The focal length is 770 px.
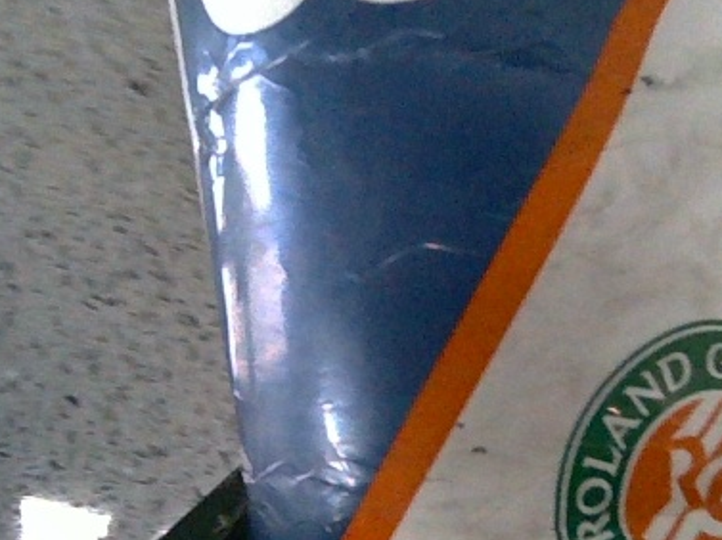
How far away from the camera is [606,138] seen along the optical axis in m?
0.064

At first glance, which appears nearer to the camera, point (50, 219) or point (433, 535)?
point (433, 535)

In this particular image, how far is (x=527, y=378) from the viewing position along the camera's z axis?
6.4 cm

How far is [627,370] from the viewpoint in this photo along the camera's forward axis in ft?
0.210

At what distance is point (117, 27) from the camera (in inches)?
6.65

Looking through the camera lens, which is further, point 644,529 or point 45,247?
point 45,247

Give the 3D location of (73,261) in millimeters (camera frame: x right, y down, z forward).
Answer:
(-63, -2, 175)

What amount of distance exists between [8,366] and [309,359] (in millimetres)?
137

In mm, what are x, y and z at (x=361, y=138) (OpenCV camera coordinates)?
(0, -11, 66)

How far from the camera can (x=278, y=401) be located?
71mm

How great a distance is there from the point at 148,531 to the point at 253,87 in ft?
0.432

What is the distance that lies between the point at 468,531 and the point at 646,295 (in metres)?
0.026

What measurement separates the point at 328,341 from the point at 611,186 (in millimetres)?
28

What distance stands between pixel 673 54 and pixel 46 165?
0.148 meters

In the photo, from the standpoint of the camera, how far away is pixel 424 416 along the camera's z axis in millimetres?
66

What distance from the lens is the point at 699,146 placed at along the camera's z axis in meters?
0.065

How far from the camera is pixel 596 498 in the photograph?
0.064m

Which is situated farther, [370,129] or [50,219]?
[50,219]

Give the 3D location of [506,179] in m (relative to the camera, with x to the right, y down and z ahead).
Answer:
(0.012, -0.008, 0.064)

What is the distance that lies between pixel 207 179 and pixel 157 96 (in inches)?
3.81

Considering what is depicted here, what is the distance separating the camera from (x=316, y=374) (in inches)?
2.71
